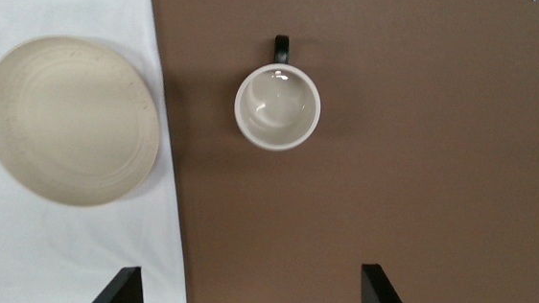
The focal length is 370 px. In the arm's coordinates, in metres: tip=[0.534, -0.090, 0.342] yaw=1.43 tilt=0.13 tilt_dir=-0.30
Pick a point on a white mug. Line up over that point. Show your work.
White mug: at (277, 107)
Going straight down, the gripper lands at: (271, 117)
Offset right in the picture ≈ 0.009 m
Offset up in the picture ≈ 0.013 m
Picture right, in the arm's axes = (cos(yaw), sin(yaw)) = (cos(1.43), sin(1.43)) = (0.140, 0.990)
Picture up, in the arm's axes = (-sin(yaw), cos(yaw)) = (-0.990, 0.140)
Move = offset right × picture right + offset up × picture up = 0.009 × (0.140, 0.990) + 0.013 × (-0.990, 0.140) = (-0.012, 0.011) m
New position = tip + move = (0.534, -0.090) + (-0.012, 0.011) = (0.522, -0.079) m
Distance to move = √((-0.012)² + 0.011²) = 0.016 m
Lined up before the move (within 0.02 m)? 0.016 < 0.02, so yes
